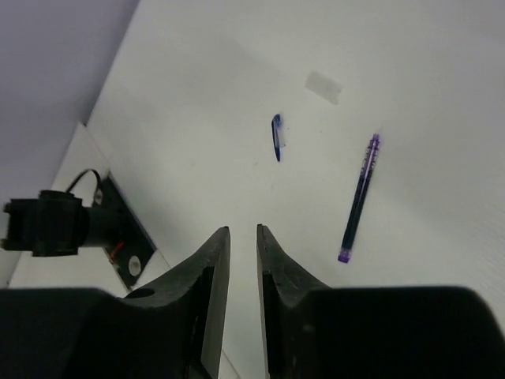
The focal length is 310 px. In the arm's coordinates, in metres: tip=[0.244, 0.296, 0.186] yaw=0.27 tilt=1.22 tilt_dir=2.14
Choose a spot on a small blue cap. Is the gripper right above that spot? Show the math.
Small blue cap: pixel (278, 135)
Spot straight below the gripper: (360, 247)
Error right in the image ~ -0.076 m
Error up in the image ~ 0.122 m
Image right, in the arm's axes = (cos(yaw), sin(yaw)) = (cos(0.27), sin(0.27)) = (0.964, 0.267)
Image up, in the arm's axes = (-sin(yaw), cos(yaw)) = (-0.267, 0.964)
Move = error right * image right + error up * image up = -0.076 * (0.964, 0.267) + 0.122 * (-0.267, 0.964) = (-0.106, 0.097) m
New position = tip + move = (0.244, 0.296) + (-0.106, 0.097) = (0.138, 0.393) m
Distance to move = sqrt((-0.106)**2 + 0.097**2) = 0.144 m
Lined up (within 0.02 m)? 0.144 >= 0.02, so no
